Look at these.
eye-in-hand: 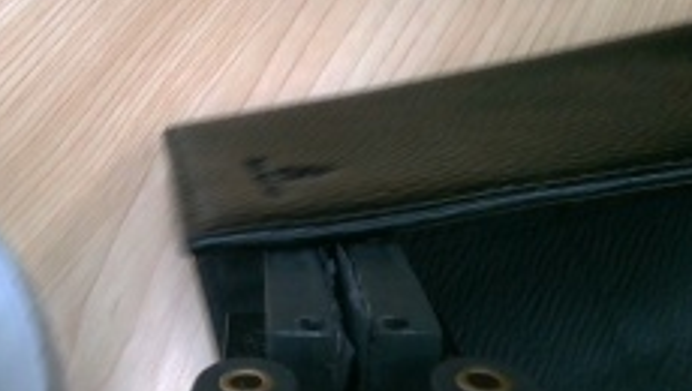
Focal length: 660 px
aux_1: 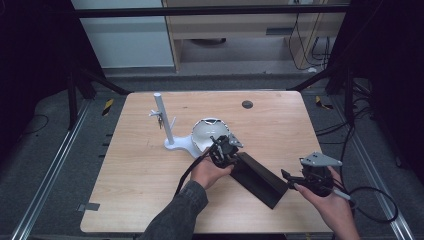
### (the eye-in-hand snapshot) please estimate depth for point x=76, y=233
0.167 m from the camera.

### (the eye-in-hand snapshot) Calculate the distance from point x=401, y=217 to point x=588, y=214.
Straight line: 0.096 m.

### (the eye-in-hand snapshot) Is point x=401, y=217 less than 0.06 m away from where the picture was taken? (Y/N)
N.

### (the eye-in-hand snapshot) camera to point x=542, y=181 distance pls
That's 0.105 m.

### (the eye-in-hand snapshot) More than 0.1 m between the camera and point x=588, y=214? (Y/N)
Y.

